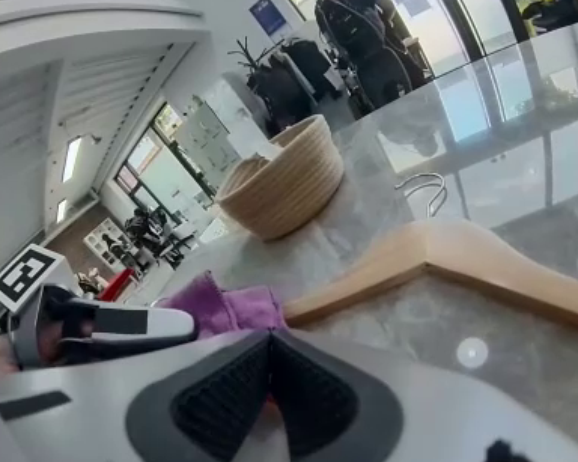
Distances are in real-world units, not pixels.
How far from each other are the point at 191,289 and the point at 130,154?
6050mm

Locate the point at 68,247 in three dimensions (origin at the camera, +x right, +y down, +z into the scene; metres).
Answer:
(-5.288, 0.476, 4.099)

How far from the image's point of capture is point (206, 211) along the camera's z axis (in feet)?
15.180

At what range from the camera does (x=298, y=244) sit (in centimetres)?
27.9

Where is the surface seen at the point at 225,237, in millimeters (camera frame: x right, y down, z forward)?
(-141, 14, 490)

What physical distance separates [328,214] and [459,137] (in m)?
0.195

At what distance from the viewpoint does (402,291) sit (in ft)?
0.499

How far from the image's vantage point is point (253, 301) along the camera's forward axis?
174 millimetres

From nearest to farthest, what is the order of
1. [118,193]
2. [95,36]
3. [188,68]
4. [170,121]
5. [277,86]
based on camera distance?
[95,36] < [277,86] < [188,68] < [170,121] < [118,193]

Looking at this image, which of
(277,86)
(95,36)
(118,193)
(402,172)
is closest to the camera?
(402,172)

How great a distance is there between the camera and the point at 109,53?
5.633 feet

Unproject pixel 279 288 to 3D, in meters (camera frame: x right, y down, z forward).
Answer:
(-0.010, 0.062, 0.241)

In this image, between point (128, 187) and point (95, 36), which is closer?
point (95, 36)

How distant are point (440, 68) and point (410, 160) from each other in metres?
3.460

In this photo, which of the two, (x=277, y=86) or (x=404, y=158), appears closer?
(x=404, y=158)

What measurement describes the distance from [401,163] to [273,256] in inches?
8.17

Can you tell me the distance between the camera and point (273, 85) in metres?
2.089

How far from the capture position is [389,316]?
146 mm

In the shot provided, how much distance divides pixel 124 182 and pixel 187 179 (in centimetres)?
219.2

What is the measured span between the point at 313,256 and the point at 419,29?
3.591 metres

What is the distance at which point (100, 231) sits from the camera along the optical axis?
15.815 feet

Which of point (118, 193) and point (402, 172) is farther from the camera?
point (118, 193)

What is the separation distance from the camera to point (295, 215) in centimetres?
28.5
